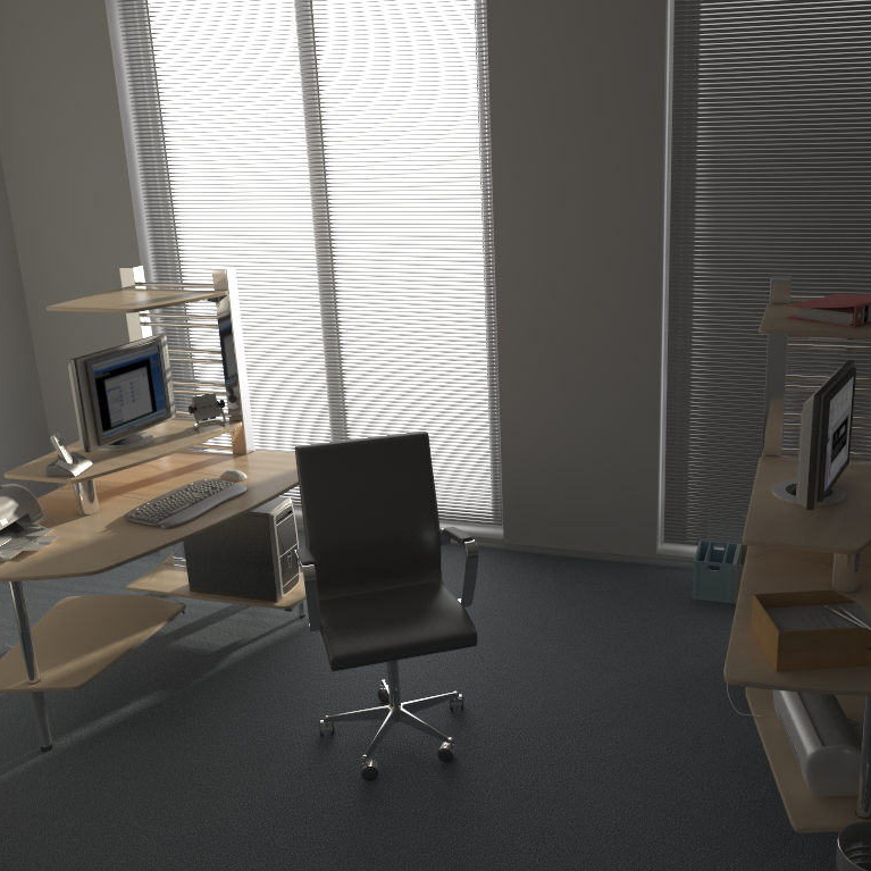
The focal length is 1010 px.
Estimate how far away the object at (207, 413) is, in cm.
441.9
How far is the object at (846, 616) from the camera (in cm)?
276.5
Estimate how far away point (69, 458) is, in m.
3.82
